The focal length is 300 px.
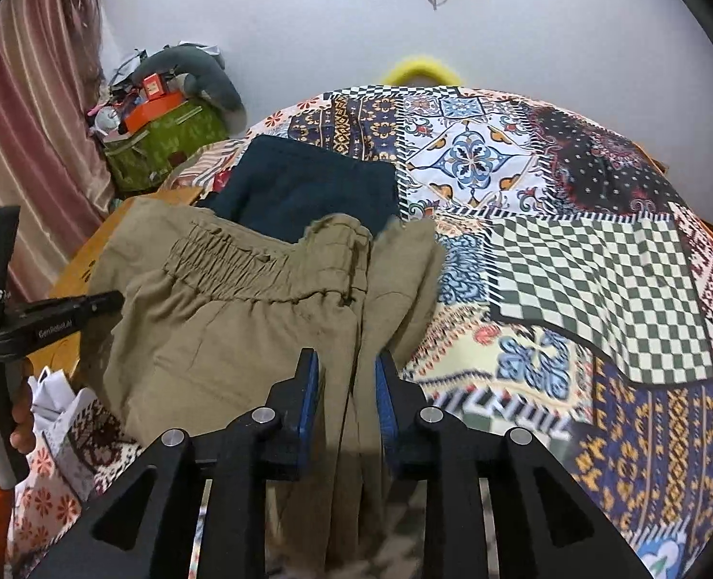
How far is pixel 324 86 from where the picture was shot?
1.08m

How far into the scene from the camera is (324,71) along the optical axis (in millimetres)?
1019

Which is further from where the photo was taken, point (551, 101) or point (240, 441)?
point (551, 101)

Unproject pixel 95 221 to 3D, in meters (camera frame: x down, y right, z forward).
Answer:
(-0.348, -1.330, 1.050)

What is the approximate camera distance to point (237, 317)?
0.17m

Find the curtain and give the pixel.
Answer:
(28,137)

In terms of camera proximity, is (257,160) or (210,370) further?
(257,160)

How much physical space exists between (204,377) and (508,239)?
0.921 feet

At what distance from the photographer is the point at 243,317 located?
0.17 metres

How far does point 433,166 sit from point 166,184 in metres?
0.74

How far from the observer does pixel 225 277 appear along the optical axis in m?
0.20

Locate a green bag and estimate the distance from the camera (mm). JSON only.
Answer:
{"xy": [166, 147], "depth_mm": 990}

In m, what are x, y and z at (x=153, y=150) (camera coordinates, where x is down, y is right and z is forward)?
(-0.623, -0.896, 0.984)

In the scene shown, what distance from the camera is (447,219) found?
0.30 metres

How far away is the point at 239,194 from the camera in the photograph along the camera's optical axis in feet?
0.92

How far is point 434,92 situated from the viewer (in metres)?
0.43

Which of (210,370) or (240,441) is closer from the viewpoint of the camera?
(240,441)

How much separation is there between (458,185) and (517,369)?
0.28m

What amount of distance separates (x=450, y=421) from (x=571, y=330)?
13.4cm

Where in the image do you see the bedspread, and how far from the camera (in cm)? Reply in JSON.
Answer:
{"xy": [588, 266], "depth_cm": 22.3}
